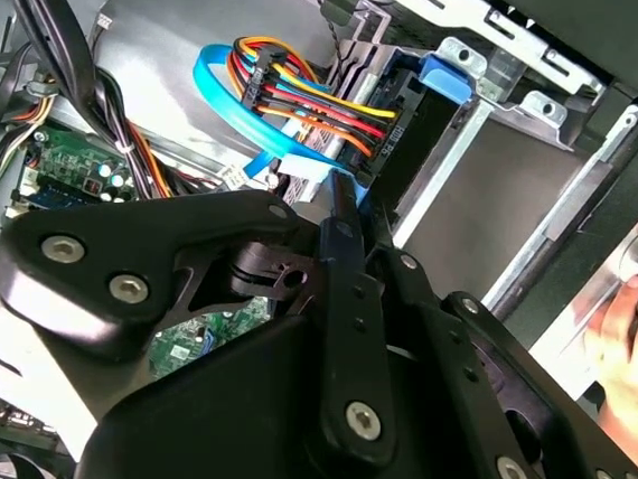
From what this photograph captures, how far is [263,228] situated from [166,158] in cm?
22.5

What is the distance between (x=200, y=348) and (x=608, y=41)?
31.9 cm

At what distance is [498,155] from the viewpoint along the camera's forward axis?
240 mm

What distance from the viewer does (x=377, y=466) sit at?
0.199 ft

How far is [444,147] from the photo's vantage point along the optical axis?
0.16 metres

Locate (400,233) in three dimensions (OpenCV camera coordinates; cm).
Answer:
(3.1, -0.2, 17.0)

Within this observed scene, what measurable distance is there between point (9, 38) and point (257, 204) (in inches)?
9.67

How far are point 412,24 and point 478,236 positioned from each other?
0.378ft

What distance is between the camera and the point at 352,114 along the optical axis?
145mm

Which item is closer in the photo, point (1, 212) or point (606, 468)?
point (606, 468)

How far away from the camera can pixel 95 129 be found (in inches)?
8.72

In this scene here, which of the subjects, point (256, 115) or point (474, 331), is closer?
point (474, 331)

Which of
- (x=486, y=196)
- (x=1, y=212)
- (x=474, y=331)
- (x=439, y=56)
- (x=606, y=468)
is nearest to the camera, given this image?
(x=606, y=468)

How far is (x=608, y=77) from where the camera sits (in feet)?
0.45

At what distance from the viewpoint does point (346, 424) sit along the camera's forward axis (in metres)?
0.06

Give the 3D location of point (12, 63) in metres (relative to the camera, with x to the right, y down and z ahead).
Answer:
(-0.138, -0.080, 0.196)

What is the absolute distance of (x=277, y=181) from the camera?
9.58 inches

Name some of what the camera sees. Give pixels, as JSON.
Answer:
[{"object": "blue flat cable", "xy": [228, 97]}]
